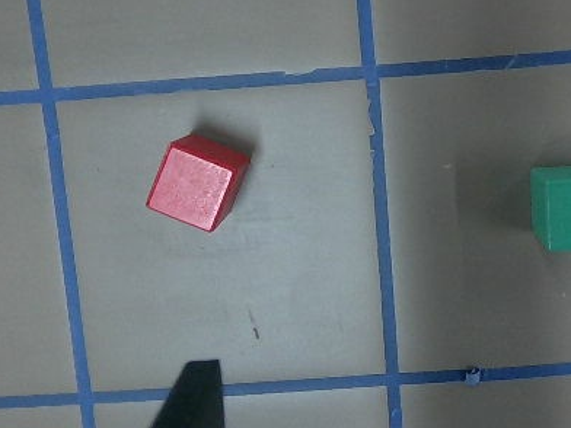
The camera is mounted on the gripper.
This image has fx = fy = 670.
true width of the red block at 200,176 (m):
0.05
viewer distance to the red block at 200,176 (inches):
18
